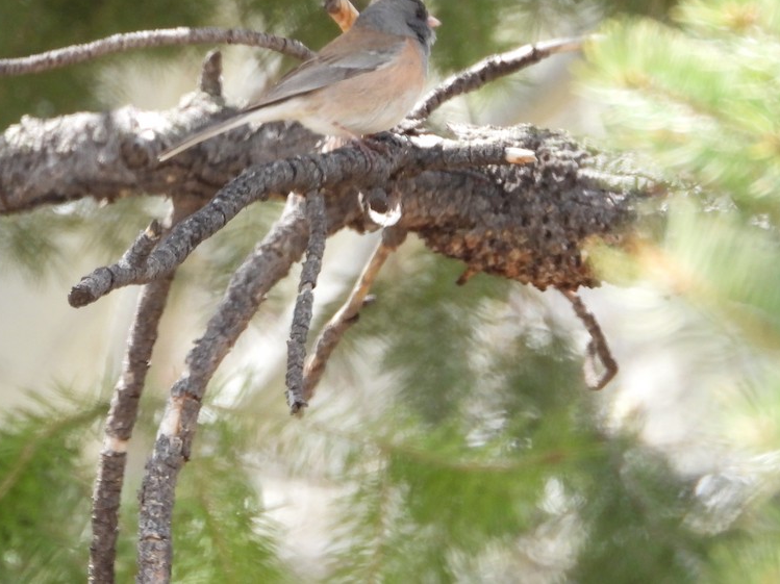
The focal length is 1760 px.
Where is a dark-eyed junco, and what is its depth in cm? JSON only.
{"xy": [349, 76], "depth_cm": 79.8}
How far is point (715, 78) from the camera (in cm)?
39.3
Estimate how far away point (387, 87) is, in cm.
82.0
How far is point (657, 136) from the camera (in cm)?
39.8
